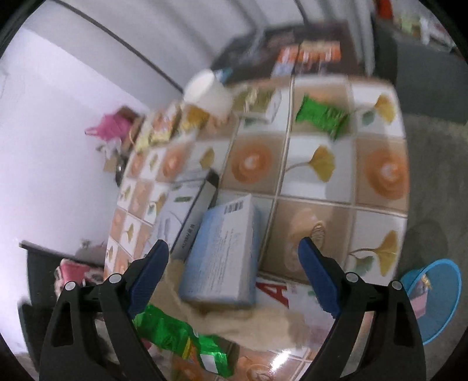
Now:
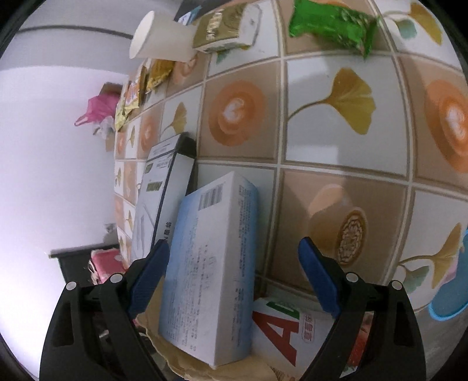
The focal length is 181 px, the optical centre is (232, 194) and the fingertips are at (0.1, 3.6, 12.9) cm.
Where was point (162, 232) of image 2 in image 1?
[187, 230]
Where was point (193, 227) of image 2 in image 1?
[219, 225]
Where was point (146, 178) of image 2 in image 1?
[173, 194]
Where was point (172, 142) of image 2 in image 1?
[202, 173]
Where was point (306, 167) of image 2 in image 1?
[292, 199]
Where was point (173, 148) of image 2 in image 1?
[204, 176]
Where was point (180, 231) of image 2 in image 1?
[207, 228]
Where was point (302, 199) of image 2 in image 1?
[287, 216]
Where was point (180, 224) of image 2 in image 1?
[206, 224]
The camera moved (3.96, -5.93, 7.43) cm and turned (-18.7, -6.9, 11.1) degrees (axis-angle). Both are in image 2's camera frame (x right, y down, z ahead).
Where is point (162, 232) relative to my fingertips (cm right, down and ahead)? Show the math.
Same point in image 1: (187, 230)
Lens distortion: small
Corrected for the turn = (187, 230) rotated by (18.7, 6.9, -11.1) degrees = (212, 176)
Disparity in y = 176 - 232 = -56 px
Pixels from centre = 176 - 194 = -18 px
Depth = (focal length * move down - pixels from centre * move ahead) / disparity = (181 * (-5.93) - (-18) * 7.43) / (-56) = (-1073.33 - (-133.74)) / (-56) = -939.59 / (-56) = 16.8 cm
Right of the camera: about -6.9 cm
Down from the camera: about 3.8 cm
From the fingertips = (right, down, depth) - fingertips = (-6.9, 3.8, 16.8) - (0.1, 3.6, 12.9) = (-7.0, 0.2, 3.9) cm
Between the fingers? no
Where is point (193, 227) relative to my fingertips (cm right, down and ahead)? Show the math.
Same point in image 1: (219, 225)
Lens distortion: small
Corrected for the turn = (219, 225) rotated by (18.7, 6.9, -11.1) degrees = (241, 165)
Disparity in y = 165 - 227 = -62 px
Pixels from centre = 165 - 194 = -29 px
Depth = (focal length * move down - pixels from centre * move ahead) / disparity = (181 * (-5.93) - (-29) * 7.43) / (-62) = (-1073.33 - (-215.47)) / (-62) = -857.86 / (-62) = 13.8 cm
Right of the camera: about -3.1 cm
Down from the camera: about 2.6 cm
From the fingertips = (right, down, depth) - fingertips = (-3.1, 2.6, 13.8) - (0.1, 3.6, 12.9) = (-3.2, -1.0, 0.9) cm
Between the fingers? maybe
